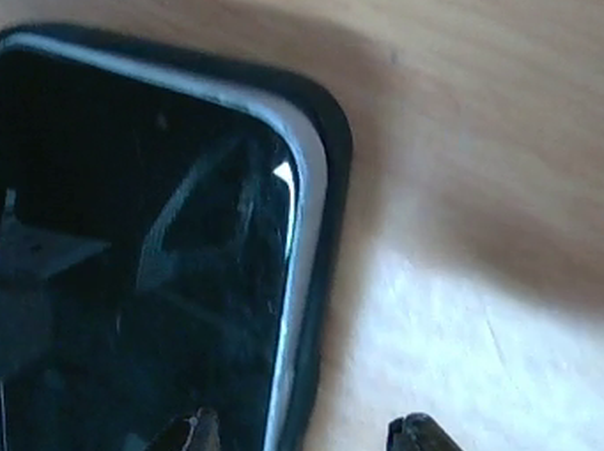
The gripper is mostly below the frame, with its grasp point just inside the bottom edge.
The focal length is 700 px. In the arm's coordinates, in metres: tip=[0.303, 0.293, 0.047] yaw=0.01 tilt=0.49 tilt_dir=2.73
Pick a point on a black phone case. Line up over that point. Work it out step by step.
Black phone case: at (293, 87)
Spot straight below the gripper: (394, 338)
Offset right in the image ≈ -0.017 m
Offset up in the image ≈ 0.046 m
Image right, in the arm's axes = (cos(yaw), sin(yaw)) = (cos(0.01), sin(0.01)) = (1.000, 0.010)
Image up, in the arm's axes = (-sin(yaw), cos(yaw)) = (-0.010, 1.000)
Move = offset right · image right + offset up · image up = -0.017 · (1.000, 0.010) + 0.046 · (-0.010, 1.000) = (-0.017, 0.046) m
Target = tip + move = (0.303, 0.293) + (-0.017, 0.046) = (0.286, 0.339) m
Length of the move = √((-0.017)² + 0.046²) = 0.049 m
Lined up already (within 0.02 m)? 0.049 ≥ 0.02, so no
